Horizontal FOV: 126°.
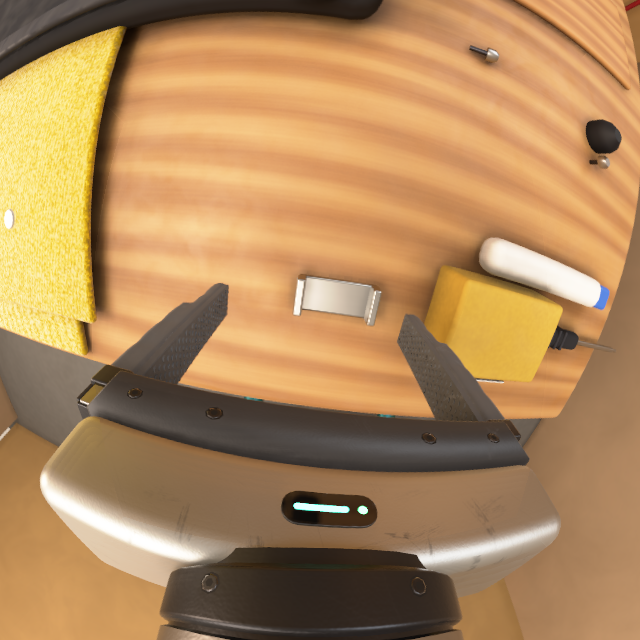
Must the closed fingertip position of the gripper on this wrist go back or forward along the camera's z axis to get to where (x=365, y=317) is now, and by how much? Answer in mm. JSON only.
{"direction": "forward", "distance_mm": 64}

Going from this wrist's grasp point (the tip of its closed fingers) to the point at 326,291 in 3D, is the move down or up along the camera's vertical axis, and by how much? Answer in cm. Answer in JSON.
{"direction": "up", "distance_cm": 2.2}

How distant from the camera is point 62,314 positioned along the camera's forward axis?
25.0 cm

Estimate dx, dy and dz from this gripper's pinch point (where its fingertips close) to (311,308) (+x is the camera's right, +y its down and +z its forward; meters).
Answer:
(-0.005, -0.007, 0.066)

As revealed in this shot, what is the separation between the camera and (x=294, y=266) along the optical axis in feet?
0.867

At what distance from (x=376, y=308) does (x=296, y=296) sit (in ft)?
0.237

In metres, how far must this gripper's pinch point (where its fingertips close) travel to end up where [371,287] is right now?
0.079

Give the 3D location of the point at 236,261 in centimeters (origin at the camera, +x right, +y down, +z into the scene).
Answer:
(-7.8, -5.5, 26.1)

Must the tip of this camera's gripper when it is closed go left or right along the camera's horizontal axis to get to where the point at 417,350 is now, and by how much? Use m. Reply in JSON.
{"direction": "right", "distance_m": 0.064}

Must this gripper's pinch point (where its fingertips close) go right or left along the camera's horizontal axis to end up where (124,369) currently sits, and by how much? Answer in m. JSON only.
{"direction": "left", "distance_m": 0.068}

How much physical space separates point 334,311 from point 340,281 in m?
0.030

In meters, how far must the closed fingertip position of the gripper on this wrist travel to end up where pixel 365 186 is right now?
0.124

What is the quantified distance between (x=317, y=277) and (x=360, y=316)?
5.6 centimetres

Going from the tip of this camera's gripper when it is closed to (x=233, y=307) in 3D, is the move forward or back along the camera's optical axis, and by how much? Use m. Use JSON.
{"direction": "forward", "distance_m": 0.071}

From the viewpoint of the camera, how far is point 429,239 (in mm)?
254

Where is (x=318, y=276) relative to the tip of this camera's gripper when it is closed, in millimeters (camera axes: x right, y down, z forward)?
(2, -35, 56)

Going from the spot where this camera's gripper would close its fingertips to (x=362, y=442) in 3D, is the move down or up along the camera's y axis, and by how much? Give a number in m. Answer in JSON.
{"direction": "down", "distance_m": 0.035}

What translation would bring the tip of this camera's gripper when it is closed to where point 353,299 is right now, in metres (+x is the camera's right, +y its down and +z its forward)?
(0.034, -0.015, 0.063)

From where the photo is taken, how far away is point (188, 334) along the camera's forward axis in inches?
5.27

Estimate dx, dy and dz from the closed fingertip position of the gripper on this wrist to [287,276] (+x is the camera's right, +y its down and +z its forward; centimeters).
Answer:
(-2.7, -3.6, 6.0)
